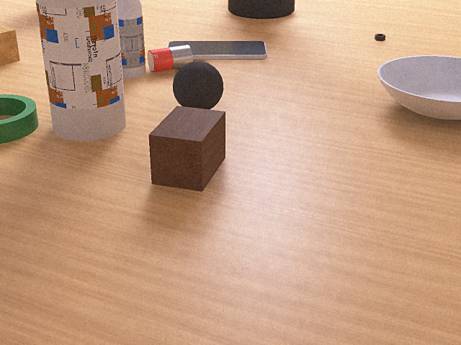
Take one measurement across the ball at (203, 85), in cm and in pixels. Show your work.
Real size: about 6.2 cm
Opposite edges: (173, 85), (222, 85)
Size in pixels = 222 - 173 = 49 px
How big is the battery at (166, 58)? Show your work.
Real size: about 6.6 cm
Opposite edges: (147, 61), (192, 55)
Size in pixels = sqrt((192 - 147)^2 + (61 - 55)^2) = 45 px
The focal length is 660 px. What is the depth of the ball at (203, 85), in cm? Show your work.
Distance from the camera = focal length * real size / size in pixels = 660 * 6.2 / 49 = 83.5 cm
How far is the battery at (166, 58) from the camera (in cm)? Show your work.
Distance from the camera = focal length * real size / size in pixels = 660 * 6.6 / 45 = 96.8 cm
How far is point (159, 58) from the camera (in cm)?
96.3
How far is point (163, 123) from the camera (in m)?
0.674
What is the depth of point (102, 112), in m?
0.758
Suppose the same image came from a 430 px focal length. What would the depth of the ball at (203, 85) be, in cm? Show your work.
Distance from the camera = focal length * real size / size in pixels = 430 * 6.2 / 49 = 54.4 cm
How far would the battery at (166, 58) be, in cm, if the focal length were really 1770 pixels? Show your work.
Distance from the camera = focal length * real size / size in pixels = 1770 * 6.6 / 45 = 259.6 cm
